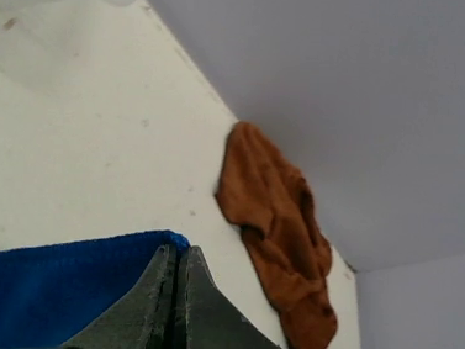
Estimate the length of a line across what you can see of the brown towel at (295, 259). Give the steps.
True size ≈ 32.1 cm
Edges: (231, 132), (333, 333)
Size in pixels = sqrt((333 - 231)^2 + (333 - 132)^2) = 225 px
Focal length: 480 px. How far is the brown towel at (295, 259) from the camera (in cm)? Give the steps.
Distance from the camera = focal length * true size / size in pixels = 480 * 32.1 / 225 = 68.5 cm
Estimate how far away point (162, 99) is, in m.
0.526
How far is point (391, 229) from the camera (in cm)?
87.6
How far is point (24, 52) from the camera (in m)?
0.372
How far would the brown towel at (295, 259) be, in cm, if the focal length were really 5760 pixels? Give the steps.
Distance from the camera = focal length * true size / size in pixels = 5760 * 32.1 / 225 = 821.8 cm
